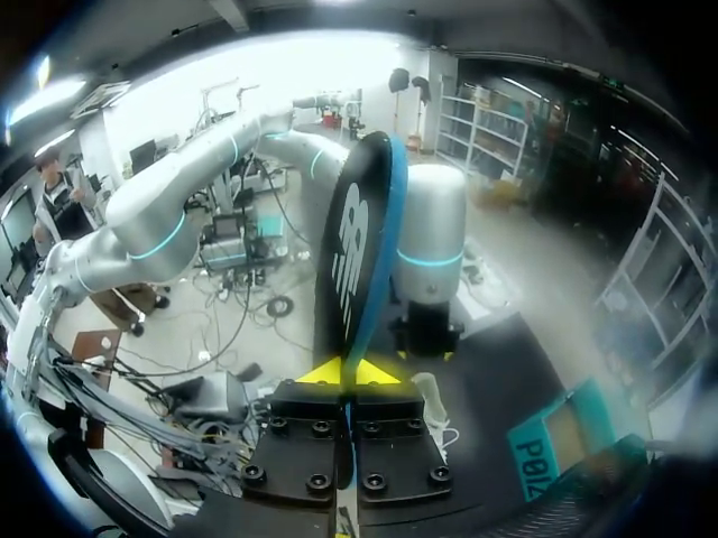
**does the point at (293, 363) sit further than 2 m away from the lens
Answer yes or no.**
no

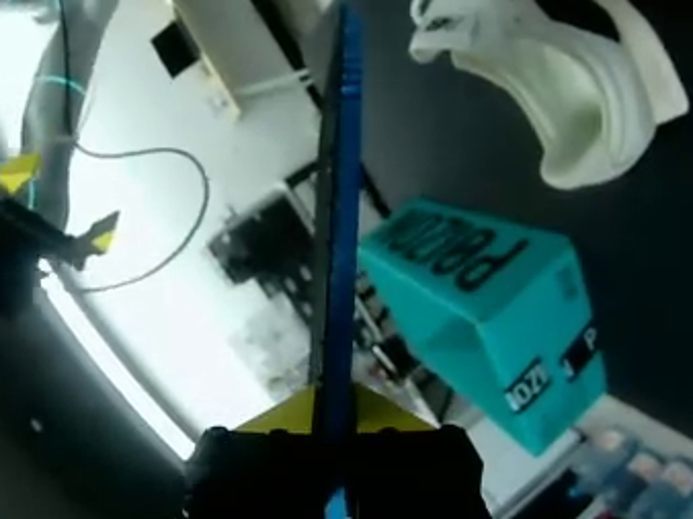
**does the point at (46, 249) sit further than 0.14 m away from the lens
Answer yes or no.**
yes

